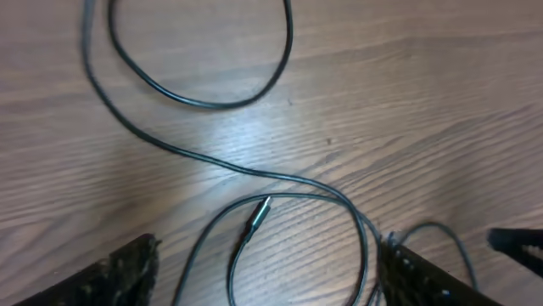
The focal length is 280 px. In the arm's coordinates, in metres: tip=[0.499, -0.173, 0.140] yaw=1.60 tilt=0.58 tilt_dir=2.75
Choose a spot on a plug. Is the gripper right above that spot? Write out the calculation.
Plug: at (259, 212)
Going straight down, the gripper lands at: (226, 203)
Offset right in the image ~ 0.028 m
Offset up in the image ~ -0.008 m
Image right, in the arm's axes = (cos(yaw), sin(yaw)) = (cos(1.60), sin(1.60)) = (-0.029, 1.000)
Image up, in the arm's axes = (-sin(yaw), cos(yaw)) = (-1.000, -0.029)
Move = offset right * image right + offset up * image up = 0.028 * (-0.029, 1.000) + (-0.008) * (-1.000, -0.029) = (0.007, 0.028) m
Goal = tip + move = (0.499, -0.173) + (0.007, 0.028) = (0.506, -0.145) m
Length of the move = sqrt(0.007**2 + 0.028**2) = 0.029 m
Lined up (within 0.02 m)? 0.029 >= 0.02, so no
